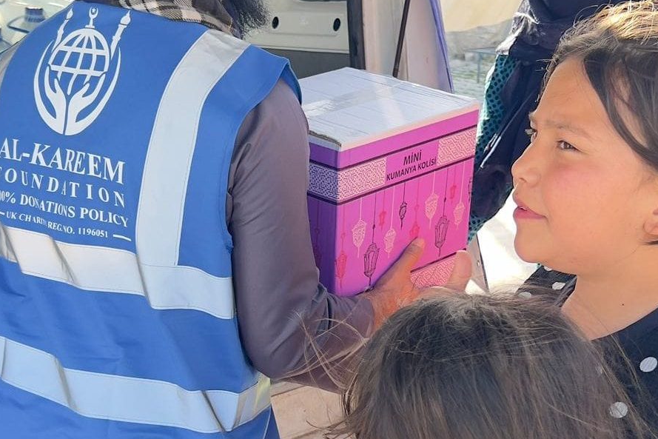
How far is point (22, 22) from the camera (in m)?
2.96
